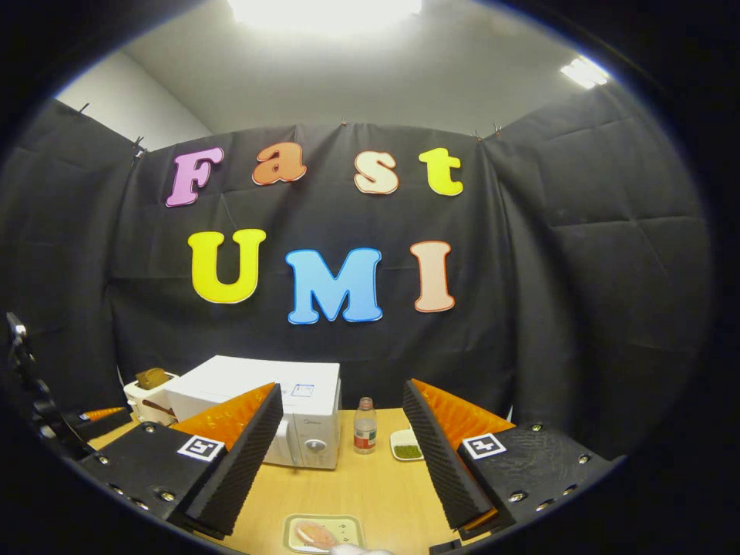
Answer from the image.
> does the camera sit more than 40 cm from the point at (350, 285)
Options: No | Yes
Yes
> Along the optical axis, what's the offset from the point at (453, 200) to the point at (292, 111)?
Options: 222.4 cm | 116.6 cm | 61.2 cm | 32.1 cm
61.2 cm
> From this vantage point, how far off is the point at (305, 378)?
Options: 36.1 cm | 55.9 cm | 86.4 cm
55.9 cm
> Tell me if the point at (335, 341) is farther away than the point at (275, 447).
Options: Yes | No
Yes
> What is the true 3D distance from the point at (335, 320) to the point at (350, 285)?
Options: 15.2 cm | 63.2 cm | 31.0 cm | 128.8 cm
15.2 cm
> In the actual world, the point at (453, 200) is how far from the point at (292, 111)?
Options: 108.1 cm | 168.3 cm | 69.4 cm
168.3 cm
> Camera distance of the point at (335, 320)?
Options: 181.4 cm | 87.4 cm
87.4 cm
